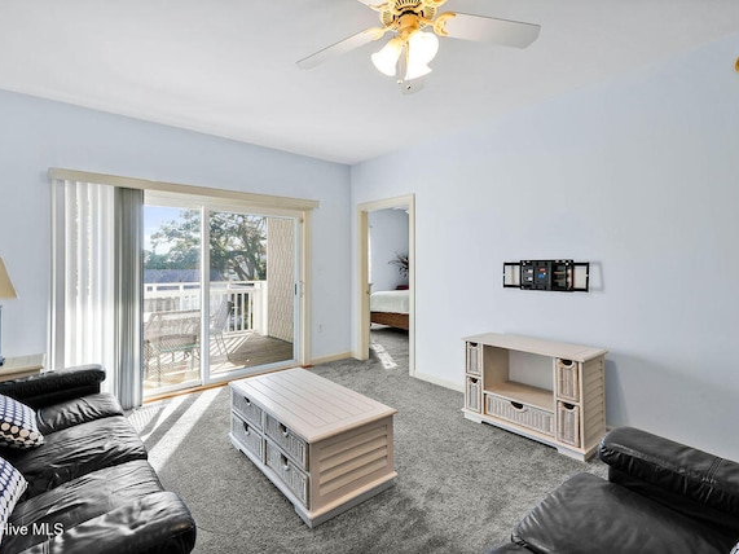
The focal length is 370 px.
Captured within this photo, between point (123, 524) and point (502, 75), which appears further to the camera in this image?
point (502, 75)

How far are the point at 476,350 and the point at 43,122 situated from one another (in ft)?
12.9

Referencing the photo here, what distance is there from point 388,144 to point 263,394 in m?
2.98

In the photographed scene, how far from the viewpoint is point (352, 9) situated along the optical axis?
1903 millimetres

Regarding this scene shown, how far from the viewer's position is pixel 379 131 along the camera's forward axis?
12.0 feet

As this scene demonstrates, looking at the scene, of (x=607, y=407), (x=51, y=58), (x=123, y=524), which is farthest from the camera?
(x=607, y=407)

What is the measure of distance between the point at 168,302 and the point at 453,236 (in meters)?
2.96

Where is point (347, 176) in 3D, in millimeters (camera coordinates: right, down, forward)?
(-305, -1357, 4930)

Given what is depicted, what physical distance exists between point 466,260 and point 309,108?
202 cm

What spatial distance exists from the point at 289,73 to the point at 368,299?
3034 millimetres

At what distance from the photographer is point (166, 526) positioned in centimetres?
98

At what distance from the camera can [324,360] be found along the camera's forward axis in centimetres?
468

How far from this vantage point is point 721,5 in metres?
1.97

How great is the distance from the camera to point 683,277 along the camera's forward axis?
2.42 m

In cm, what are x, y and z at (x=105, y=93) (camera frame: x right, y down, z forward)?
(-204, -141, 274)

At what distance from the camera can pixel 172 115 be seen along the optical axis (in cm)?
318

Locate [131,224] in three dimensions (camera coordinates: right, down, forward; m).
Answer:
(-2.10, -0.46, 3.14)

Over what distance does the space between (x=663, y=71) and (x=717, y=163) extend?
2.33ft

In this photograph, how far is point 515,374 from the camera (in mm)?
3224

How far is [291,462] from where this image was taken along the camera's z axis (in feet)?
6.31

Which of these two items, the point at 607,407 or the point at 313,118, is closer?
the point at 607,407

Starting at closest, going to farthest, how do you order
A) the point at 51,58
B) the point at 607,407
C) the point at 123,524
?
1. the point at 123,524
2. the point at 51,58
3. the point at 607,407

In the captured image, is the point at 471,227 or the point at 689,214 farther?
the point at 471,227
